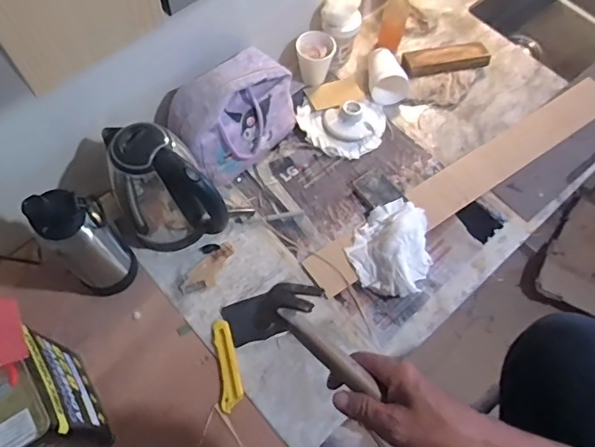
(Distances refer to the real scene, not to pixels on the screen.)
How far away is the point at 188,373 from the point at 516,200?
2.168ft

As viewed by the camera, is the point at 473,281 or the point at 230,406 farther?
the point at 473,281

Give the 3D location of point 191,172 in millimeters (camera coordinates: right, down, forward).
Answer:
(-151, -73, 708)

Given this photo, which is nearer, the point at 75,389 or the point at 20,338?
the point at 20,338

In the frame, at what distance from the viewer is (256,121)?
0.896m

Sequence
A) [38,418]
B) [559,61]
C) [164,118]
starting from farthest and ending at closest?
1. [559,61]
2. [164,118]
3. [38,418]

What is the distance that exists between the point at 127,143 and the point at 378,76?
1.655ft

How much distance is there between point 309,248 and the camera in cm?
87.7

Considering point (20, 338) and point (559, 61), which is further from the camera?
point (559, 61)

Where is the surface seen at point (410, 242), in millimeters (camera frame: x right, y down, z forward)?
(191, 33, 845)

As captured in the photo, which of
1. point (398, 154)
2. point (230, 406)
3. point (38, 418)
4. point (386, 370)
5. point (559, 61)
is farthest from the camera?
point (559, 61)

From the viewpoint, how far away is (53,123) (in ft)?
2.515

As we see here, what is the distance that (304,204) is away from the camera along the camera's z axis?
35.99 inches

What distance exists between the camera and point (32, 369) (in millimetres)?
576

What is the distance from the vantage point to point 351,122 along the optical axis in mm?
952

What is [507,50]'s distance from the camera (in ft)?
3.530

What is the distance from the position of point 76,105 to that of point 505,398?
750 millimetres

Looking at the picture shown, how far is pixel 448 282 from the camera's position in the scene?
859 mm

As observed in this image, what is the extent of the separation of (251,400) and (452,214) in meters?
0.474

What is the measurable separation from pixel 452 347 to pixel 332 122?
0.997m

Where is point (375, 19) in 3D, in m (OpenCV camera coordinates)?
(0.171, -0.447, 1.094)

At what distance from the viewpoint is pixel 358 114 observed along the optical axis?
94.2 centimetres

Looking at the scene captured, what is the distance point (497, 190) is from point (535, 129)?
18.9 cm
